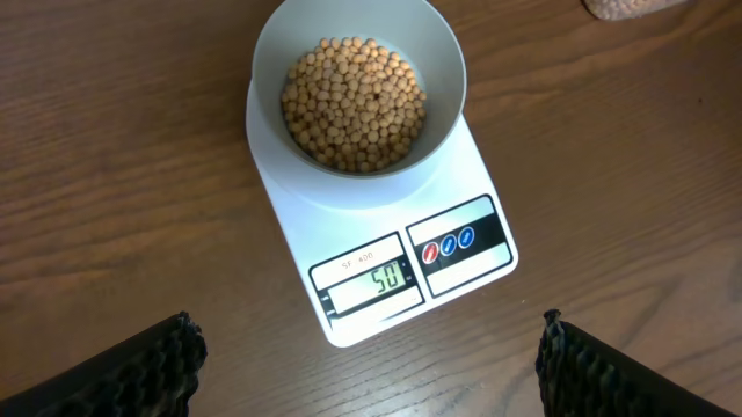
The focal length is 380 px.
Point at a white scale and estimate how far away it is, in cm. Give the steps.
Pixel: (349, 226)
Opposite edges: (280, 226), (475, 149)
Apparent size = sqrt((475 - 280)^2 + (226 - 149)^2) = 210 px
Real size: about 15.0 cm
Depth = focal length * real size / apparent size = 380 * 15.0 / 210 = 27.1 cm
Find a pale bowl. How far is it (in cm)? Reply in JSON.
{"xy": [446, 70], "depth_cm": 22.8}
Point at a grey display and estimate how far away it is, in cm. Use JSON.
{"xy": [373, 282], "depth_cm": 26.2}
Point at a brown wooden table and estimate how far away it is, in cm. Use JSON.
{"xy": [117, 174], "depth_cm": 26.9}
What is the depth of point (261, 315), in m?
0.27
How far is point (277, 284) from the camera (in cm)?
27.3
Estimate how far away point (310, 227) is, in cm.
25.6
